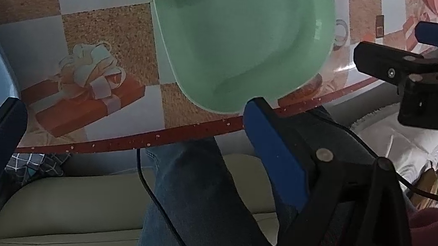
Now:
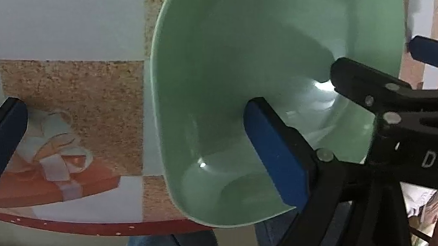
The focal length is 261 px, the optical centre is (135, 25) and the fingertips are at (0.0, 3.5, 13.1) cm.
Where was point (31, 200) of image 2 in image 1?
[85, 119]
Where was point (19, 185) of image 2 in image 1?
[75, 108]
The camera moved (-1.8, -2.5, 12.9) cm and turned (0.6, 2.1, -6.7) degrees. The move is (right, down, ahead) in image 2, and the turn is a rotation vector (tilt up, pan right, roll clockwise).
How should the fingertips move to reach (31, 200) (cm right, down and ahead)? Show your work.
Match in image 1: (85, 119)
Lens distortion: too large to triangulate
Depth ≈ 11.6 cm
Right of the camera ≈ -6.0 cm
Down from the camera ≈ 10.1 cm
From the fingertips = (right, down, depth) - fingertips = (-6.0, 10.1, 11.6) - (0.0, 3.5, 13.1) = (-6.0, 6.6, -1.5) cm
Is that point where the fingertips would close? no
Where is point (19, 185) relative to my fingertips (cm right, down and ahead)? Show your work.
Match in image 1: (75, 108)
Lens distortion: too large to triangulate
Depth ≈ 11.4 cm
Right of the camera ≈ -6.5 cm
Down from the camera ≈ 8.9 cm
From the fingertips = (right, down, depth) - fingertips = (-6.5, 8.9, 11.4) - (0.0, 3.5, 13.1) = (-6.5, 5.4, -1.7) cm
Is that point where the fingertips would close? no
